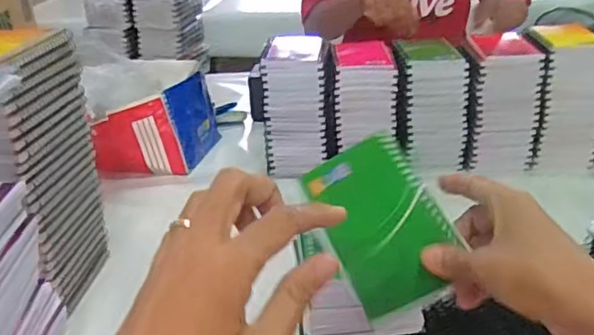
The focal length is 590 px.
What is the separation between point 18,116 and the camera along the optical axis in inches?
21.17

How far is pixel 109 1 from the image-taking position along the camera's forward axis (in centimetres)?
106.1

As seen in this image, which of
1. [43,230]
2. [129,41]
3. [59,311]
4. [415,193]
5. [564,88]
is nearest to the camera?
[415,193]

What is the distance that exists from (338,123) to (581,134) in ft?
1.15

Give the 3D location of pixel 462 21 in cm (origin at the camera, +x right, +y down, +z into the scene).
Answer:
(35.5, -31.4, 125.7)

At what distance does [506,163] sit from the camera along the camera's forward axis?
0.87m

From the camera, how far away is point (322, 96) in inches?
32.38

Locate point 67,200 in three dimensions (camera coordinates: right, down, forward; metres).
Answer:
(-0.243, 0.035, 0.619)

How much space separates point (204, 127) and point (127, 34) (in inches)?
11.24

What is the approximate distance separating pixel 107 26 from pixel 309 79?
19.16 inches

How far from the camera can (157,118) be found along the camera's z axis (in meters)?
0.86

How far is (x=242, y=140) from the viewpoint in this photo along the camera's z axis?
1048 mm

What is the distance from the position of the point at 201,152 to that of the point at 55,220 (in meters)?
0.36

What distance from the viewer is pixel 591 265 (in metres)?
0.31

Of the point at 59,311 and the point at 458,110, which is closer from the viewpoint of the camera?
the point at 59,311

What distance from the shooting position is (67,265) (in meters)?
0.63

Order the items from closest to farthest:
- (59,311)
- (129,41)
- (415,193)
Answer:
(415,193)
(59,311)
(129,41)

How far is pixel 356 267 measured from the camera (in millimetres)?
401

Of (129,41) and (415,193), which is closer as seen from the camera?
(415,193)

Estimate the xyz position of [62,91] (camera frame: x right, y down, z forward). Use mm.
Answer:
(-240, -78, 599)

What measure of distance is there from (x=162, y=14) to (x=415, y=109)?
0.50 meters

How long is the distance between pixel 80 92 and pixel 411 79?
0.44 meters

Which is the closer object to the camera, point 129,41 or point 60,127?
point 60,127
